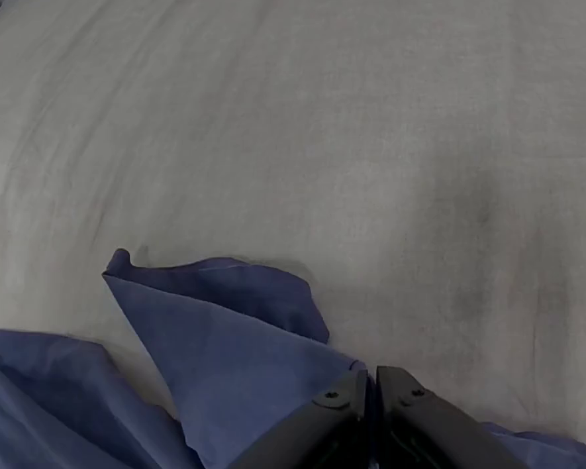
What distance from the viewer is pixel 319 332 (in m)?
0.21

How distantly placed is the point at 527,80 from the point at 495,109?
4.6 cm

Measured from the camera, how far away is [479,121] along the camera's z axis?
236 mm

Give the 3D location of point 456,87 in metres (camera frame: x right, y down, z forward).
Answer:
(0.122, -0.113, 0.254)

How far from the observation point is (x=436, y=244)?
0.21 m

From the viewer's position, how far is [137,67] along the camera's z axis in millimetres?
386

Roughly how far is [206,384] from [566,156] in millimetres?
268

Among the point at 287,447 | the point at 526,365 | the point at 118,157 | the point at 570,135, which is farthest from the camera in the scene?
the point at 118,157

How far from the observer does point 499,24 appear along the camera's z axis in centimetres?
27.3

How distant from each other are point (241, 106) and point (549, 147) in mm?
243

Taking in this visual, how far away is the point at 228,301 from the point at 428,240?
126 mm

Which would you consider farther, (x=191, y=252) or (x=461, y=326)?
(x=191, y=252)

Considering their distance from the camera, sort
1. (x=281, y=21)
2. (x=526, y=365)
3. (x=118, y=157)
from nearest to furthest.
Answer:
(x=526, y=365) → (x=118, y=157) → (x=281, y=21)

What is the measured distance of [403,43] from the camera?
11.44 inches

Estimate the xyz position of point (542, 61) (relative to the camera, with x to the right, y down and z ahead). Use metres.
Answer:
(0.202, -0.146, 0.242)

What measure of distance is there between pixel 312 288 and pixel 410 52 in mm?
213

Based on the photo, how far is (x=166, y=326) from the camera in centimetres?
21.2

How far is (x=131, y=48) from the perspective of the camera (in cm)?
41.3

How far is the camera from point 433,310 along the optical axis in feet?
0.65

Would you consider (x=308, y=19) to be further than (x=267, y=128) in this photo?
Yes

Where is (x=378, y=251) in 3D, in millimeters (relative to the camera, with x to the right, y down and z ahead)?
(51, 10, 221)

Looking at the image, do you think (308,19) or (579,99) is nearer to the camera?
(579,99)

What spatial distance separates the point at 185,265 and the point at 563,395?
24.5 centimetres
